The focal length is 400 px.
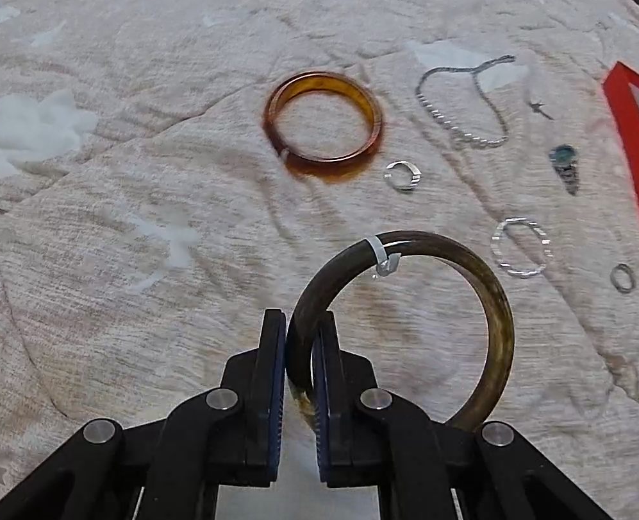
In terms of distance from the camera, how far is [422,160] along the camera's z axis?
236mm

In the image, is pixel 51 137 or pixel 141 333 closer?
pixel 141 333

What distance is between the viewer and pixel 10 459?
126 mm

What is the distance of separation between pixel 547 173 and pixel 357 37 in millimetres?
187

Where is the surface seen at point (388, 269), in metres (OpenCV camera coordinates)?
(0.020, 0.003, 0.114)

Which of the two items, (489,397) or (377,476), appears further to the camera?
(489,397)

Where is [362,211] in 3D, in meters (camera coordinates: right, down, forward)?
(0.024, -0.027, 0.218)

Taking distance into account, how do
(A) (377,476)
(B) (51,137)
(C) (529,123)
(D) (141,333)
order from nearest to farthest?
1. (A) (377,476)
2. (D) (141,333)
3. (B) (51,137)
4. (C) (529,123)

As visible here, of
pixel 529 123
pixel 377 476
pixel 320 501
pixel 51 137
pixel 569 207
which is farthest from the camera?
pixel 529 123

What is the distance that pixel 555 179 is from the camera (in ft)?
0.80

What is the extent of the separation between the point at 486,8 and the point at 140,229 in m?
0.46

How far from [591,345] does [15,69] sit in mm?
474

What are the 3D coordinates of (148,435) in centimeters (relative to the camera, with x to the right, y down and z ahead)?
(-3.5, 3.8, 7.2)

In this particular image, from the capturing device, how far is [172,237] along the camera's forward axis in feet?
0.65

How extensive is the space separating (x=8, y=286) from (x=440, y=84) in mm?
322

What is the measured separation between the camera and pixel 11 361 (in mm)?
149

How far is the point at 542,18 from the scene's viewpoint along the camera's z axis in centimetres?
40.4

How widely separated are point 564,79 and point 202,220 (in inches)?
14.30

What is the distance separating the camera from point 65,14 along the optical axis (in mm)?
279

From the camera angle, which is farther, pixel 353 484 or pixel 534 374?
pixel 534 374

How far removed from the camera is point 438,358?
0.19 meters

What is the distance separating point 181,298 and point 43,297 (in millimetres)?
77

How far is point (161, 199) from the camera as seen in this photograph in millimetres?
204
